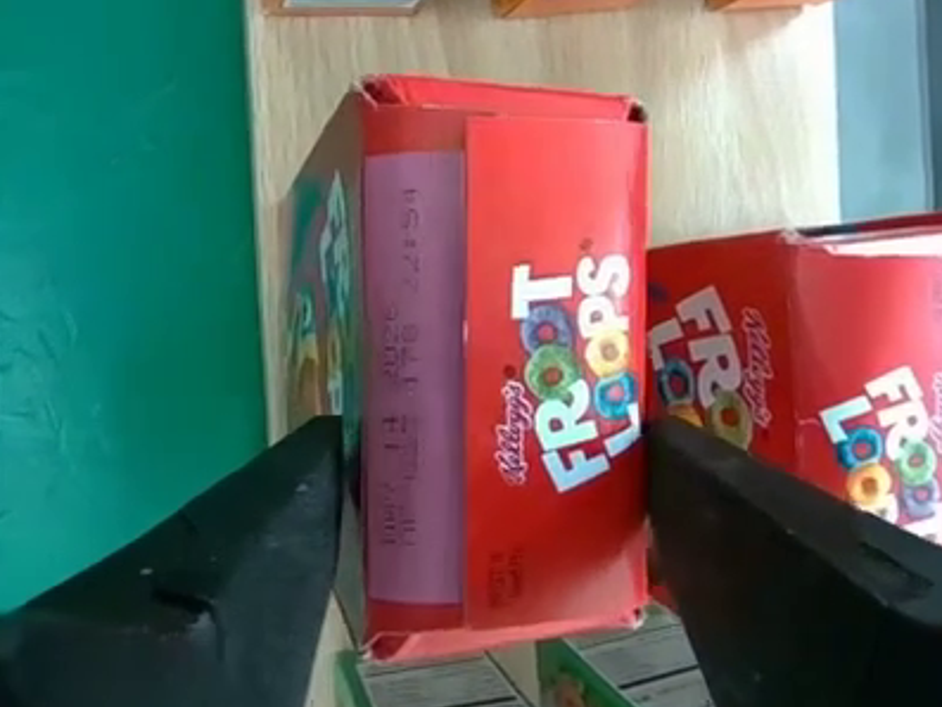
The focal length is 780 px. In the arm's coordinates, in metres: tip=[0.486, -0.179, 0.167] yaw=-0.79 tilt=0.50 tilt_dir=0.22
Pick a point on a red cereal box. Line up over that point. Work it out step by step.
Red cereal box: at (492, 354)
Spot straight below the gripper: (511, 460)
Offset right in the image ≈ -0.009 m
Offset up in the image ≈ 0.014 m
Image right, in the arm's axes = (cos(yaw), sin(yaw)) = (cos(-0.79), sin(-0.79)) = (0.704, -0.710)
Image up, in the arm's axes = (-sin(yaw), cos(yaw)) = (0.710, 0.704)
Move = offset right · image right + offset up · image up = -0.009 · (0.704, -0.710) + 0.014 · (0.710, 0.704) = (0.004, 0.016) m
New position = tip + move = (0.486, -0.179) + (0.004, 0.016) = (0.490, -0.163) m
Length of the move = √(0.004² + 0.016²) = 0.016 m
Lined up before the move (within 0.02 m)? 0.016 < 0.02, so yes
